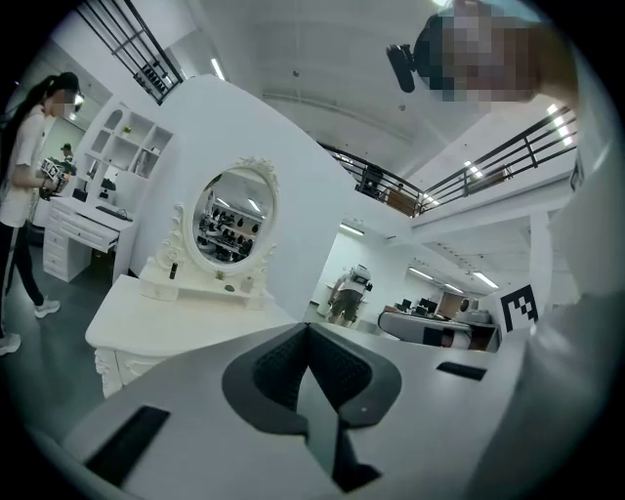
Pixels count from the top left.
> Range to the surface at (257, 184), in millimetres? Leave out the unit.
805
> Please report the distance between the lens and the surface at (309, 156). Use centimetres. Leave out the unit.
128.5
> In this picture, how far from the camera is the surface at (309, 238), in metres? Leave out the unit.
1.236
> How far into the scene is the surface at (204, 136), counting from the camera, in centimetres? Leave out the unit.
92.0
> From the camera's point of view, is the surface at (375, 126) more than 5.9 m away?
no
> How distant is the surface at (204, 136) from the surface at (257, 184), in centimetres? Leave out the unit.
84.4
